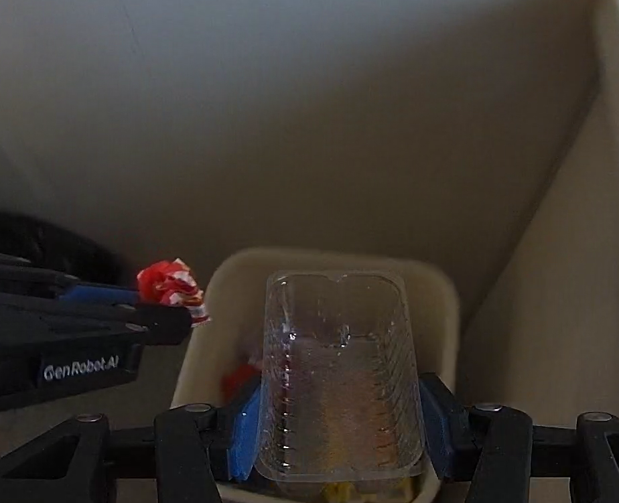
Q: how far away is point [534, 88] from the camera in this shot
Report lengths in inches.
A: 12.0 inches
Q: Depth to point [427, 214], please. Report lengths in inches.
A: 18.2 inches
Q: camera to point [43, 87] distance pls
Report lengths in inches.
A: 18.0 inches
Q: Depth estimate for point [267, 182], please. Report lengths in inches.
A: 19.5 inches
